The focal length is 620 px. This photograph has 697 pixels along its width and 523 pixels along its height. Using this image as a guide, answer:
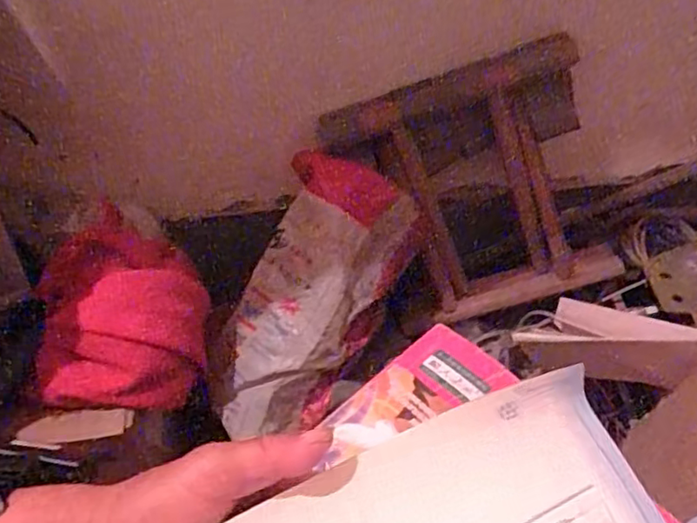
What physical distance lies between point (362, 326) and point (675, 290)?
376 millimetres

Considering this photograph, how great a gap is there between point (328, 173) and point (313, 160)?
26 mm

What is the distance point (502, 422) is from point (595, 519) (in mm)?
65

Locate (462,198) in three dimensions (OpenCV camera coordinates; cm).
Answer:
(13.6, -7.5, 74.0)

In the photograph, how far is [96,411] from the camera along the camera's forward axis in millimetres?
586

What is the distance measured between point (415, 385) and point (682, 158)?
58.4 cm

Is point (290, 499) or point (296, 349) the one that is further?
point (296, 349)

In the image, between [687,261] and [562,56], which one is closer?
[562,56]

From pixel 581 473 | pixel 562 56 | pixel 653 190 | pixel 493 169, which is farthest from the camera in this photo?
pixel 653 190

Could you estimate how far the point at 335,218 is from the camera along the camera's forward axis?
0.687 metres

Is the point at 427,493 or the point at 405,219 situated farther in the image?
the point at 405,219

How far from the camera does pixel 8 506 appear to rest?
0.282 m

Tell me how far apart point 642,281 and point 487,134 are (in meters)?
0.263

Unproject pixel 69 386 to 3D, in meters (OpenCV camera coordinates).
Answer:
(-0.257, 0.115, 0.573)

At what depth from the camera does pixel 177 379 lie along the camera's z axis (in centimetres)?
60.3

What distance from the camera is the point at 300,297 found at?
683 millimetres

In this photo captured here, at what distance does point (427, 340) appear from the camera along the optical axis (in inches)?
16.38

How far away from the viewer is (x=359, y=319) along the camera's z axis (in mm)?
686

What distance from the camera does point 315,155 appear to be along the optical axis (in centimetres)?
71.0

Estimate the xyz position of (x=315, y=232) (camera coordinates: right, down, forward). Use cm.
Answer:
(-3.7, -3.2, 68.5)

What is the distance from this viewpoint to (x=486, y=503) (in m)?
0.312

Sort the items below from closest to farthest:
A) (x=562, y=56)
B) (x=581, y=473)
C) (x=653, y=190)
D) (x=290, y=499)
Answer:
(x=290, y=499) < (x=581, y=473) < (x=562, y=56) < (x=653, y=190)

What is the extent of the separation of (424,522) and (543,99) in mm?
508
